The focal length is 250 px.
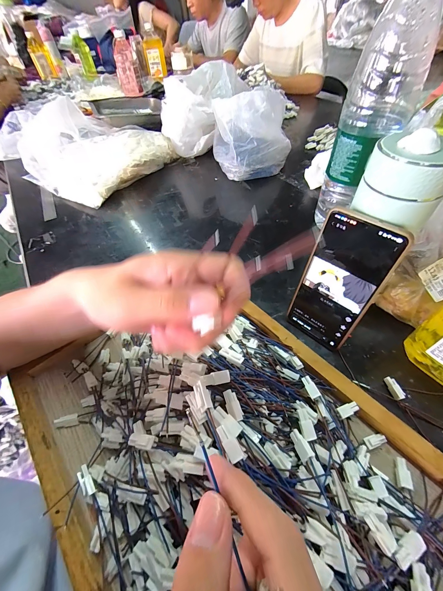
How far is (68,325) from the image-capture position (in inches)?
9.12

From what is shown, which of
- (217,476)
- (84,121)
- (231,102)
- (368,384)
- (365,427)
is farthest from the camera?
(84,121)

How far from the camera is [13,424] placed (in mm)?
925

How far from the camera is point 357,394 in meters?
0.268

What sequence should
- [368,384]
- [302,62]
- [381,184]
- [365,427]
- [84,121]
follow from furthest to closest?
[302,62]
[84,121]
[368,384]
[365,427]
[381,184]

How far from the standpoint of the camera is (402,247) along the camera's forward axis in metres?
0.222

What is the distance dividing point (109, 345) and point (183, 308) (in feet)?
0.823

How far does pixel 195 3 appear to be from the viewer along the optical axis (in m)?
1.549

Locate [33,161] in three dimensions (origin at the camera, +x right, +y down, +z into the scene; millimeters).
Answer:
(-562, -399, 735)

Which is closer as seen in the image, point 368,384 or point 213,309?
point 213,309

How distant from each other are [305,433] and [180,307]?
166mm

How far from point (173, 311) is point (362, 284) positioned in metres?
0.211

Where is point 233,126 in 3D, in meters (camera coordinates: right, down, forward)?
(0.028, -0.396, 0.577)

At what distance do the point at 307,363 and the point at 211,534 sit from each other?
0.734 ft

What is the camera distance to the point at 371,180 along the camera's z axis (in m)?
0.229

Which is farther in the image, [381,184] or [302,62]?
[302,62]

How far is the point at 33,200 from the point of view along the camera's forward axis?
0.642 m

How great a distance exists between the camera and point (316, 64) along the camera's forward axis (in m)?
1.094

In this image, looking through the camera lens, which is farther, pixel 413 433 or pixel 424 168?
pixel 413 433

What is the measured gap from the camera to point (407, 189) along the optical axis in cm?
20.6

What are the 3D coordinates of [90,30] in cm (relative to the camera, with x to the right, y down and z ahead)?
(-97.2, -196.4, 182.3)

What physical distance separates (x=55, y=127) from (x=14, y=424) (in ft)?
3.481

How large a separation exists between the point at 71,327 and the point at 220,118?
1.906 ft
